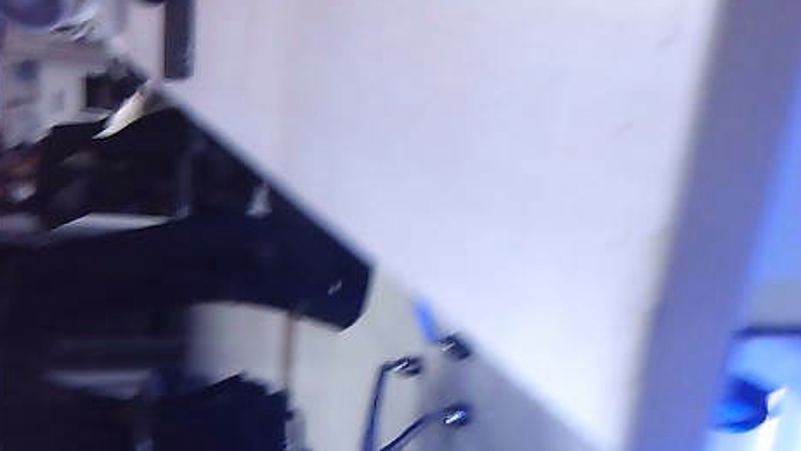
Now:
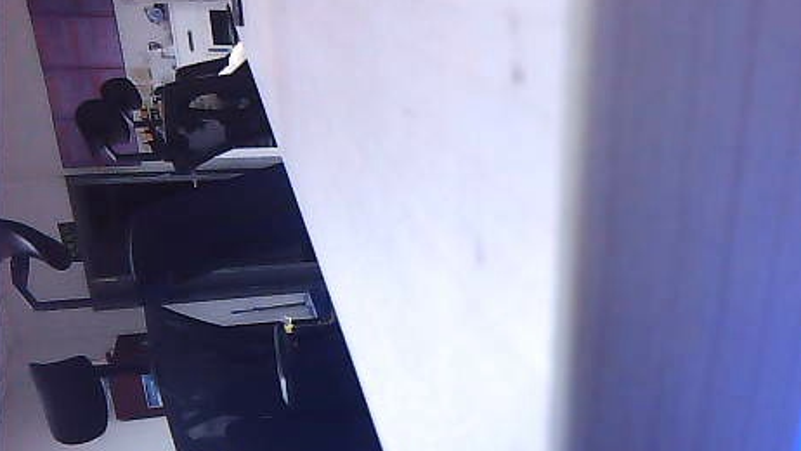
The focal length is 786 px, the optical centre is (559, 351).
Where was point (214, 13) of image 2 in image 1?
[88, 76]
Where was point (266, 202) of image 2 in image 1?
[150, 259]
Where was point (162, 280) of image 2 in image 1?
[30, 328]
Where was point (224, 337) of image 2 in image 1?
[79, 398]
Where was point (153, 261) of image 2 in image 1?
[24, 308]
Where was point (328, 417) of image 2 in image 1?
out of view
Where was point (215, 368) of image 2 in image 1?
[65, 430]
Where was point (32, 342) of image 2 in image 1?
out of view
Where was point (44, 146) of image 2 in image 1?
out of view
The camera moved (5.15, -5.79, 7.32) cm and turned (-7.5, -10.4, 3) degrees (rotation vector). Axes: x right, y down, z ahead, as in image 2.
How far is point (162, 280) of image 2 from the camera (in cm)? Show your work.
Same point in image 1: (30, 328)
Lens distortion: small
With the camera's turn undone = (30, 328) rotated by (7.5, 10.4, -3) degrees = (210, 253)
Shift in x = 210 - 162 = 48 px
Pixels from centre = 210 - 559 = -349 px
Depth = (focal length · move right - pixels from centre · move ahead) / shift = (786 · 5.15 - (-349) · 7.32) / 48 = (4047.9 - (-2554.68)) / 48 = 6602.58 / 48 = 137.6 cm
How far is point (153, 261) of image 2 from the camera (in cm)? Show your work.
Same point in image 1: (24, 308)
Lens distortion: small
With the camera's turn undone = (24, 308) rotated by (7.5, 10.4, -3) degrees = (203, 235)
Shift in x = 203 - 153 = 50 px
Pixels from centre = 203 - 559 = -356 px
Depth = (focal length · move right - pixels from centre · move ahead) / shift = (786 · 5.15 - (-356) · 7.32) / 50 = (4047.9 - (-2605.92)) / 50 = 6653.82 / 50 = 133.1 cm
